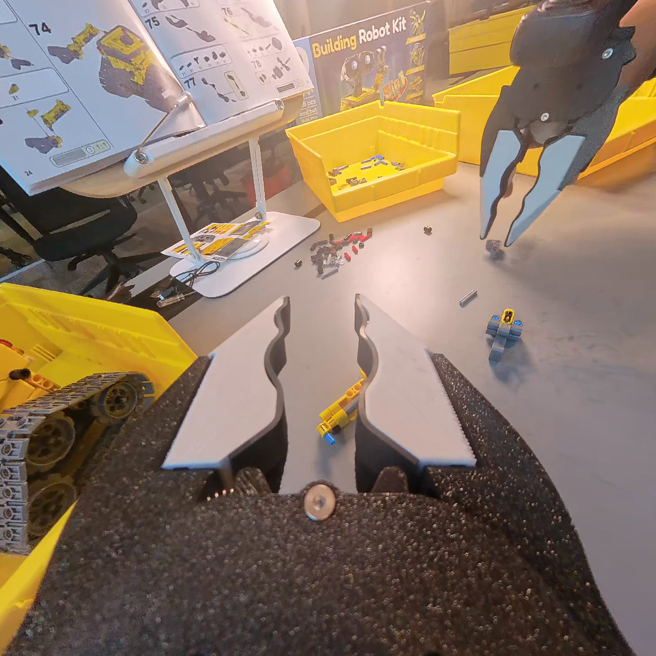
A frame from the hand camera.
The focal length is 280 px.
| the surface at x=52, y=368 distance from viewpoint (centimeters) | 33.1 |
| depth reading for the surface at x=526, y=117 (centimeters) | 24.4 |
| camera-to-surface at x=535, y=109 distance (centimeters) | 23.8 |
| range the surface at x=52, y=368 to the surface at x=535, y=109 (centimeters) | 57.2 |
